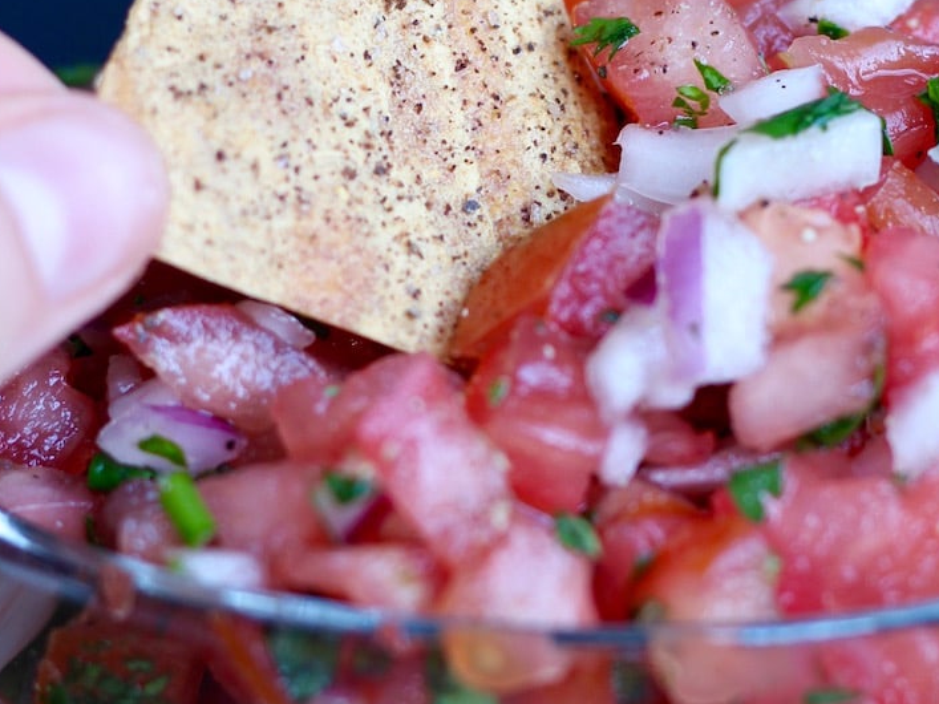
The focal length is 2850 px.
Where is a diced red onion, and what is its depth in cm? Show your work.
Location: (713, 292)
Opposite edges: (701, 201), (723, 383)
Size in the image = √((723 − 701)² + (383 − 201)²) = 183 px
Real size ≈ 1.4 cm
Depth = focal length × real size ÷ size in the image = 2850 × 1.4 ÷ 183 = 21.8 cm
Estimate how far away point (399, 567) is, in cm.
20.5
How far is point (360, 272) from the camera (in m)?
0.226
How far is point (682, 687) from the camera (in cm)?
20.1
